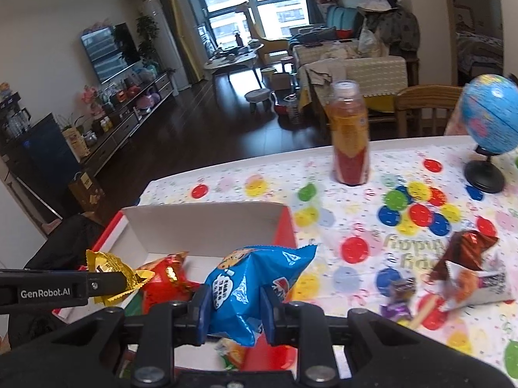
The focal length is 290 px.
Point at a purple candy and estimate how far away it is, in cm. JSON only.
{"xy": [395, 310], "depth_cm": 30.3}
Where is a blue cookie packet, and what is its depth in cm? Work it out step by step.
Pixel: (250, 285)
Opposite edges: (213, 335), (275, 246)
Span in pixels = √((275 − 213)² + (335 − 246)²) = 108 px
True span ≈ 5.1 cm
Depth = focal length × true span ÷ span in pixels = 290 × 5.1 ÷ 108 = 13.7 cm
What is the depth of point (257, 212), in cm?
37.3
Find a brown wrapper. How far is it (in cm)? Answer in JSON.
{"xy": [466, 250], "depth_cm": 27.5}
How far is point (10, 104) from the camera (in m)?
1.674
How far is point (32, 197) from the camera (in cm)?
195.2
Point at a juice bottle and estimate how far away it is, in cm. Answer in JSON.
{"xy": [350, 145], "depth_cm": 44.7}
